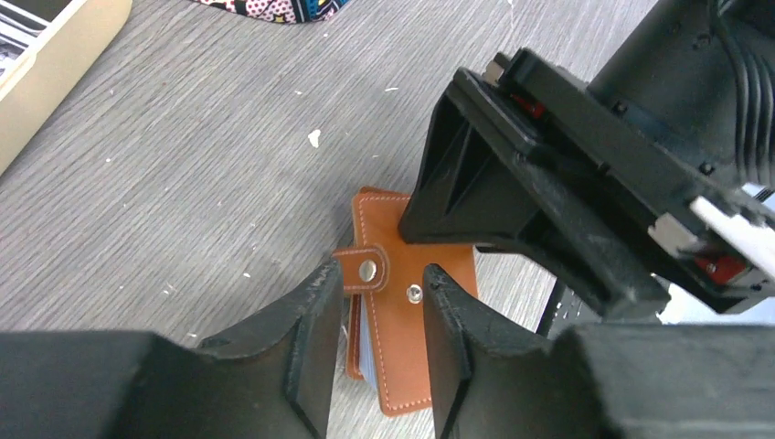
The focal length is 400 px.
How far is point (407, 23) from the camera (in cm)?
26.9
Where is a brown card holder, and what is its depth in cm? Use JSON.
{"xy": [383, 264], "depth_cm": 17.5}
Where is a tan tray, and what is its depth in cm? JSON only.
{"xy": [55, 61], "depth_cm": 14.3}
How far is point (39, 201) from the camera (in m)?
0.16
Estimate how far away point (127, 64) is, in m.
0.18
